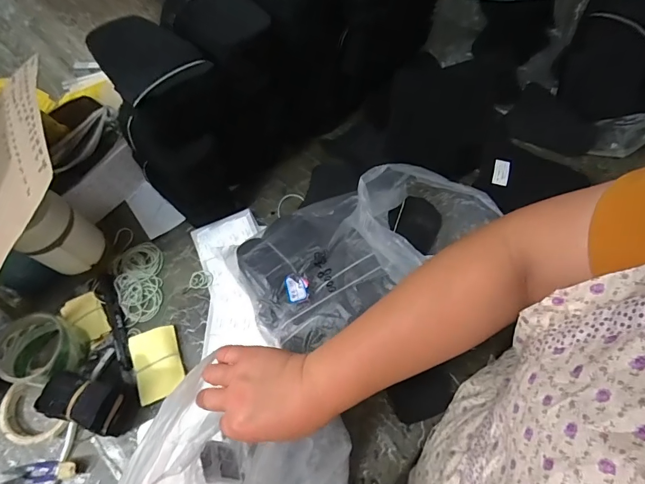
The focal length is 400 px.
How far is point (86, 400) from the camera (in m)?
0.458
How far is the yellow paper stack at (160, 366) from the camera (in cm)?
54.2
